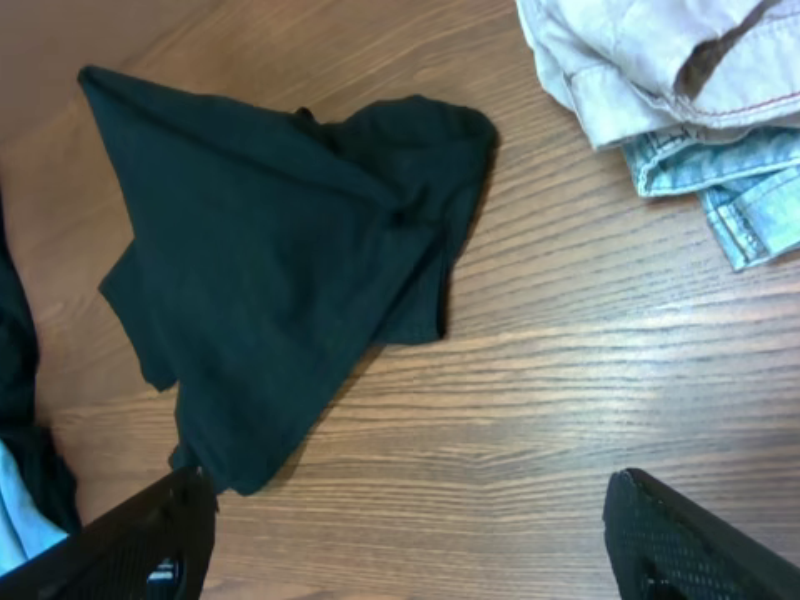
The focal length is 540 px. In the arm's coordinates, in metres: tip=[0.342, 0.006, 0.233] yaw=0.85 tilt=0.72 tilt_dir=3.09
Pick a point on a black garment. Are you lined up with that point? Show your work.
Black garment: pixel (300, 215)
Going straight down, the gripper lands at: (617, 404)
Gap right in the picture ≈ -0.212 m
Gap up in the picture ≈ 0.131 m
Picture right, in the arm's axes = (cos(yaw), sin(yaw)) = (cos(0.85), sin(0.85)) = (0.660, 0.751)
Picture up, in the arm's axes = (-sin(yaw), cos(yaw)) = (-0.751, 0.660)
Move = gap right × picture right + gap up × picture up = -0.212 × (0.660, 0.751) + 0.131 × (-0.751, 0.660) = (-0.238, -0.073) m
New position = tip + move = (0.342, 0.006) + (-0.238, -0.073) = (0.104, -0.067) m
Distance to move = √((-0.238)² + (-0.073)²) = 0.249 m
Lined up (within 0.02 m)? 0.249 ≥ 0.02, so no
